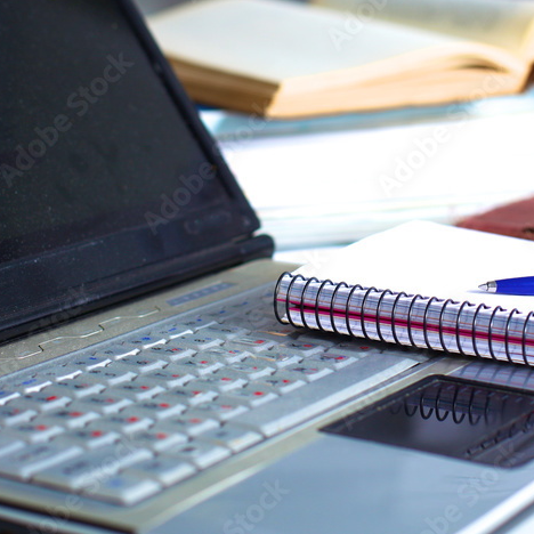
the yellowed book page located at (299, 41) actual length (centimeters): 22
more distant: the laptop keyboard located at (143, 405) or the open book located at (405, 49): open book
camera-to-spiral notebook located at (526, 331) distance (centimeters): 66
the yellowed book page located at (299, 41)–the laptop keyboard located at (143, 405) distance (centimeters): 46
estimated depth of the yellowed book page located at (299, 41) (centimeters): 104
